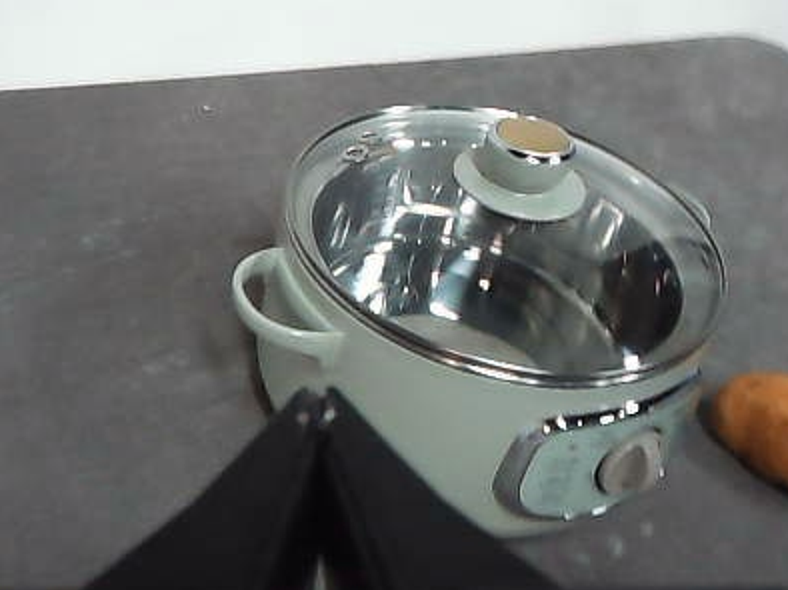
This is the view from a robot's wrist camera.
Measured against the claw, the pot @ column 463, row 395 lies right.
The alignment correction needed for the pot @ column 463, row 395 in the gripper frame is 6.6 centimetres right and 14.0 centimetres down.
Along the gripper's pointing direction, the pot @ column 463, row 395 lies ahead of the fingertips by 24.4 centimetres.
